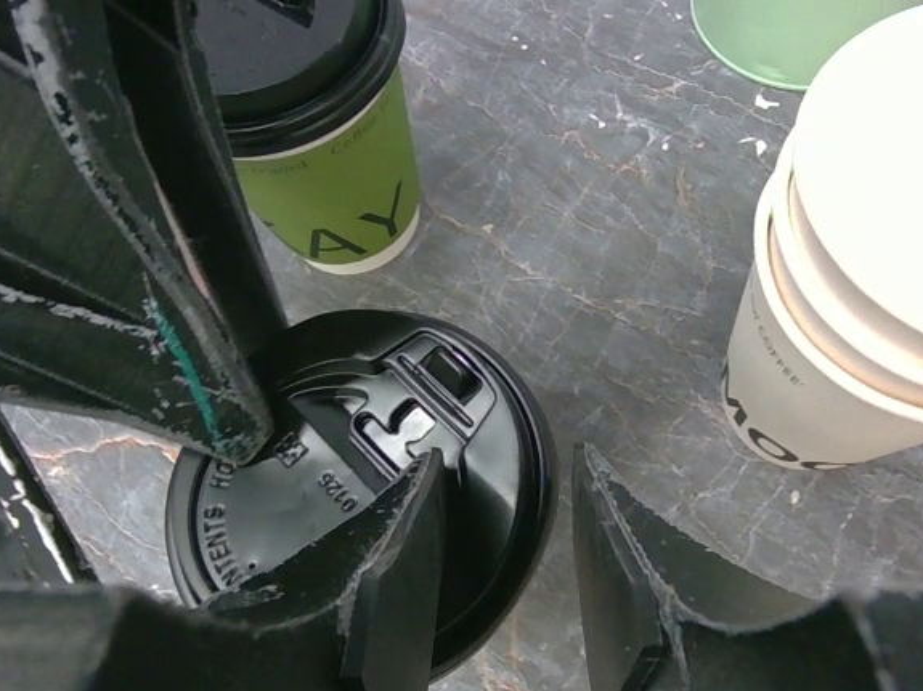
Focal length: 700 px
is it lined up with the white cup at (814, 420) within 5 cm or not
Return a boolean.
false
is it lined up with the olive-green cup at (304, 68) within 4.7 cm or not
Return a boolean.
false
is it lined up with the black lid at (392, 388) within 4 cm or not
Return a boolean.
true
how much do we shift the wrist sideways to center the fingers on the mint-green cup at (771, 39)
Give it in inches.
4.5 in to the right
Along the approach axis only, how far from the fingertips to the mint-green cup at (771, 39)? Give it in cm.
roughly 23.0 cm
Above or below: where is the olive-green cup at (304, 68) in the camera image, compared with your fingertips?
above
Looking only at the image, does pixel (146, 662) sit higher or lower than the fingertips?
lower
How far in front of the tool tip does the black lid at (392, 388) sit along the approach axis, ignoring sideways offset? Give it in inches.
roughly 0.8 in
